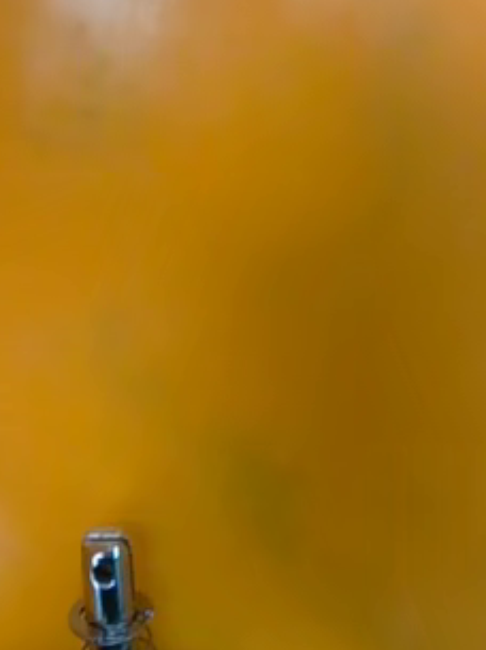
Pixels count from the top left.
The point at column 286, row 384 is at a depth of 90 mm.
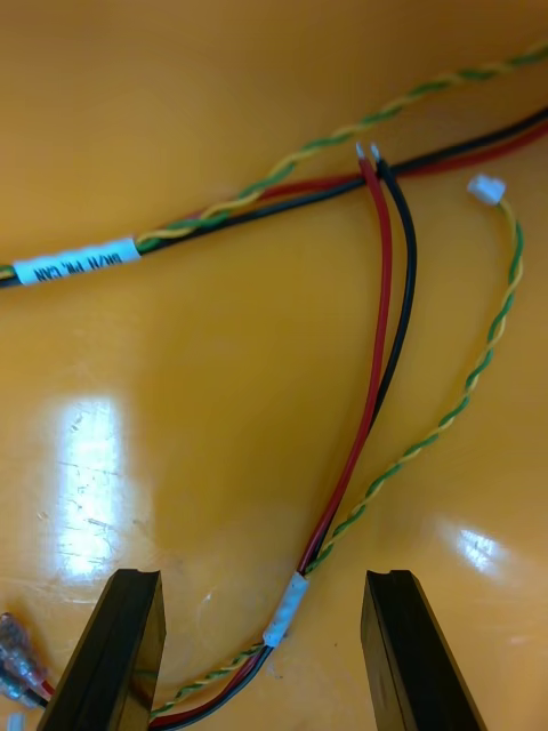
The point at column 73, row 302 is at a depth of 95 mm.
